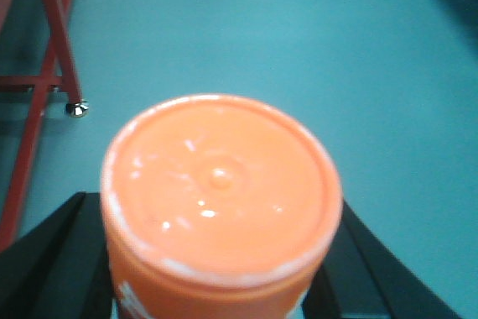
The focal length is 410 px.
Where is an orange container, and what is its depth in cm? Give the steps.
Pixel: (221, 193)
Edges: (102, 206), (340, 206)
Size in the image = 340 - 102 = 238 px
Physical size: about 5.5 cm
Distance from the camera = focal length * physical size / size in the image = 410 * 5.5 / 238 = 9.5 cm
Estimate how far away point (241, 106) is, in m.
0.113
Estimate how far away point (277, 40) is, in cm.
172.2
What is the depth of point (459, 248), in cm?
124.7
